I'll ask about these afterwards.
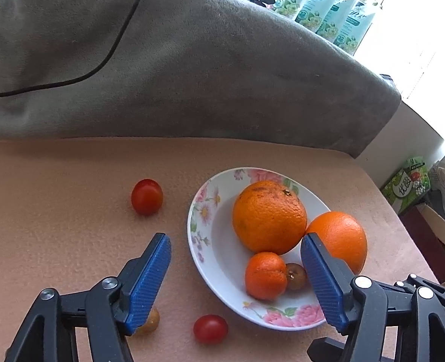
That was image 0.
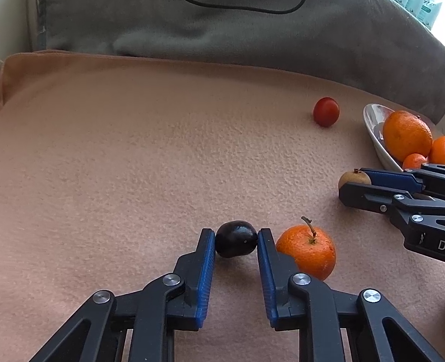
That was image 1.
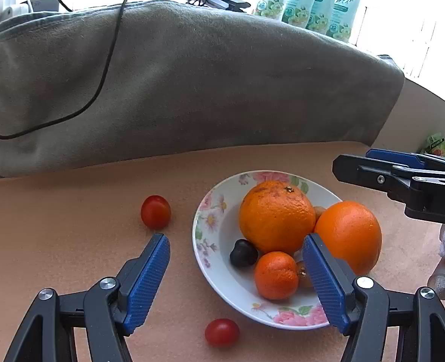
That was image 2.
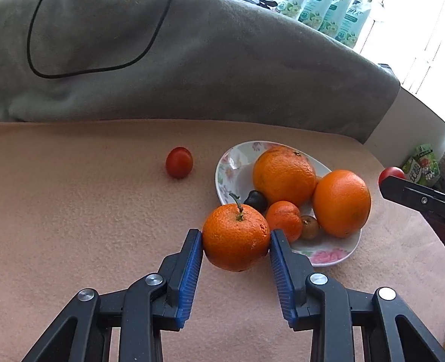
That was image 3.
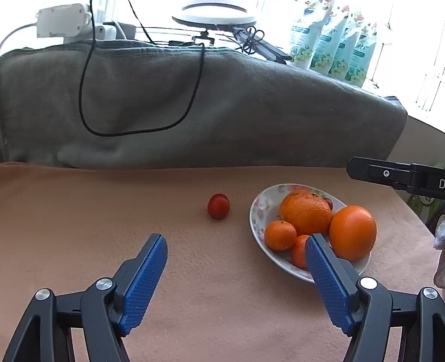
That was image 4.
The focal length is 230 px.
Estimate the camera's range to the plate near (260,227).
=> about 28.0 cm
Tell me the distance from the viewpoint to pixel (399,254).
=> about 28.7 cm
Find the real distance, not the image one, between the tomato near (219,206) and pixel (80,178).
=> about 21.5 cm
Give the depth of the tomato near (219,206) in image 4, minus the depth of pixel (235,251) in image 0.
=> 8.9 cm
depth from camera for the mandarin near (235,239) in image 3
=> about 10.5 cm
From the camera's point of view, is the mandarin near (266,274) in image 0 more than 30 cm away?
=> no
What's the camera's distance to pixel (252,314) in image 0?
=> about 14.7 cm
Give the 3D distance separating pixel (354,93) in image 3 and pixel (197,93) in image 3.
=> about 29.6 cm
